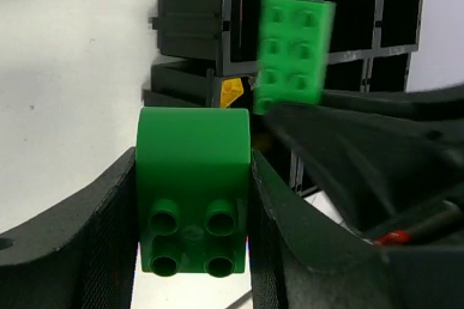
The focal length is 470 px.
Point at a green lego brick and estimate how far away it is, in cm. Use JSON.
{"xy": [194, 151], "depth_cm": 12.6}
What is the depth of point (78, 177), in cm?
35.2
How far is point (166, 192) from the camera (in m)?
0.128
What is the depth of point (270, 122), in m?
0.241
